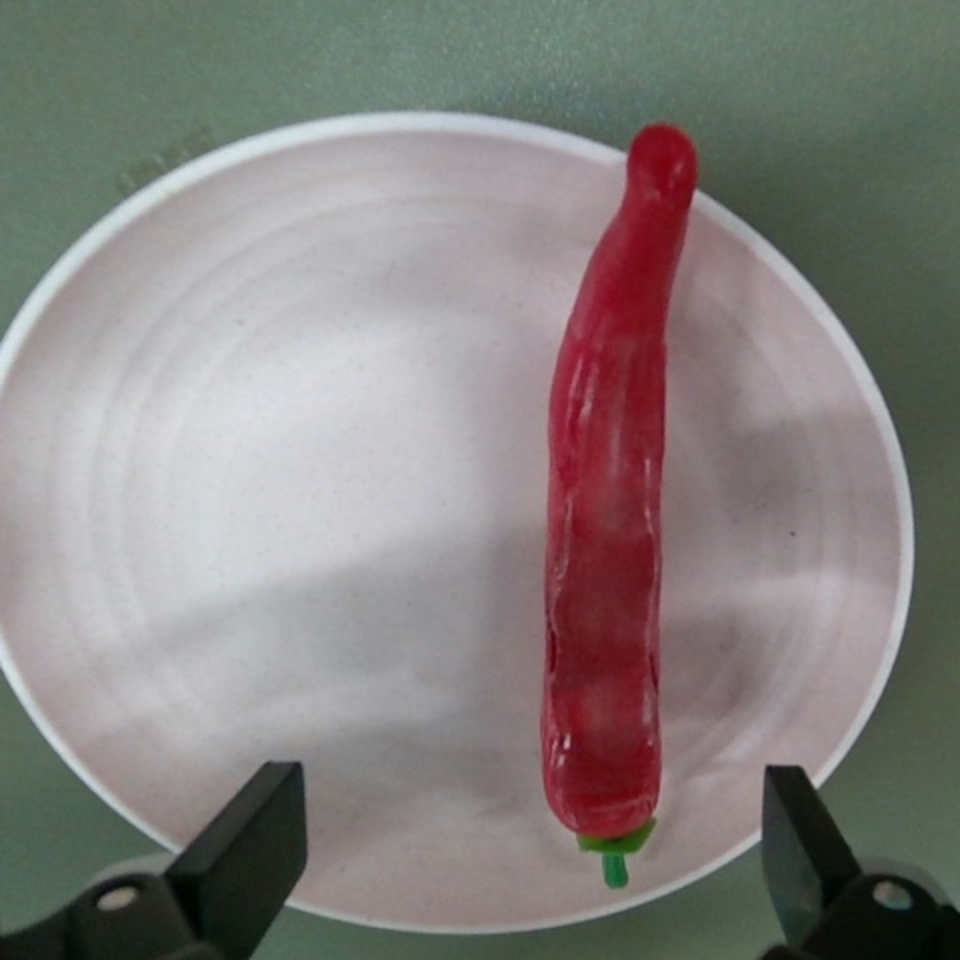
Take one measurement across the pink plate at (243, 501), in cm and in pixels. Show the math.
Actual size ≈ 19.2 cm
Opposite edges: (15, 322), (866, 721)
Apparent size = sqrt((866 - 15)^2 + (721 - 322)^2) = 940 px
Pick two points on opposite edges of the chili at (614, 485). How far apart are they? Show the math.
Actual size ≈ 2.2 cm
Opposite edges: (548, 482), (660, 488)
Apparent size = sqrt((660 - 548)^2 + (488 - 482)^2) = 112 px
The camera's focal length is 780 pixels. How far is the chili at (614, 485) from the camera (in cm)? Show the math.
Distance = focal length * actual size / apparent size = 780 * 2.2 / 112 = 15.3 cm
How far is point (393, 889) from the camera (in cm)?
20.5
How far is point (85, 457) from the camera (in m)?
0.165
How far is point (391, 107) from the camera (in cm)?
15.3
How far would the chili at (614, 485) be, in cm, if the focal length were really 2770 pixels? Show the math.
Distance = focal length * actual size / apparent size = 2770 * 2.2 / 112 = 54.4 cm
